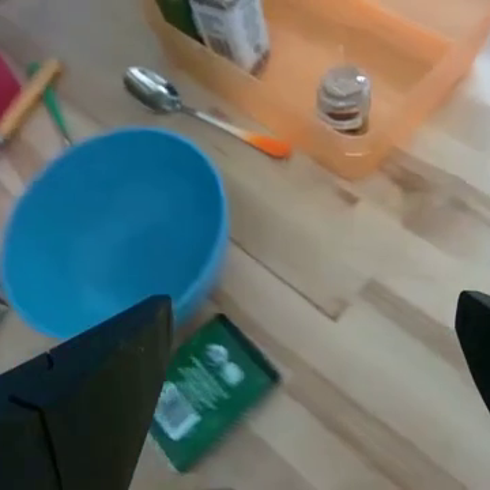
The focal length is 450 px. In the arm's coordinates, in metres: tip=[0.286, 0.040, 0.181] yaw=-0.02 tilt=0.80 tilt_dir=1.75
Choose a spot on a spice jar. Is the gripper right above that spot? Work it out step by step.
Spice jar: pixel (345, 87)
Spot straight below the gripper: (361, 394)
Offset right in the picture ≈ 0.004 m
Offset up in the picture ≈ 0.199 m
Picture right, in the arm's axes = (cos(yaw), sin(yaw)) = (cos(-0.02), sin(-0.02)) = (1.000, -0.020)
Picture up, in the arm's axes = (-sin(yaw), cos(yaw)) = (0.020, 1.000)
Move = offset right * picture right + offset up * picture up = 0.004 * (1.000, -0.020) + 0.199 * (0.020, 1.000) = (0.008, 0.199) m
Goal = tip + move = (0.286, 0.040) + (0.008, 0.199) = (0.294, 0.239) m
Distance to move = sqrt(0.008^2 + 0.199^2) = 0.199 m
Lined up (within 0.02 m)? 0.199 >= 0.02, so no
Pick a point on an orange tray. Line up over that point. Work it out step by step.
Orange tray: pixel (414, 40)
Spot straight below the gripper: (361, 394)
Offset right in the picture ≈ 0.068 m
Offset up in the picture ≈ 0.301 m
Picture right, in the arm's axes = (cos(yaw), sin(yaw)) = (cos(-0.02), sin(-0.02)) = (1.000, -0.020)
Picture up, in the arm's axes = (-sin(yaw), cos(yaw)) = (0.020, 1.000)
Move = offset right * picture right + offset up * picture up = 0.068 * (1.000, -0.020) + 0.301 * (0.020, 1.000) = (0.074, 0.300) m
Goal = tip + move = (0.286, 0.040) + (0.074, 0.300) = (0.360, 0.340) m
Distance to move = sqrt(0.074^2 + 0.300^2) = 0.309 m
Lined up before the move (within 0.02 m)? 0.309 >= 0.02, so no
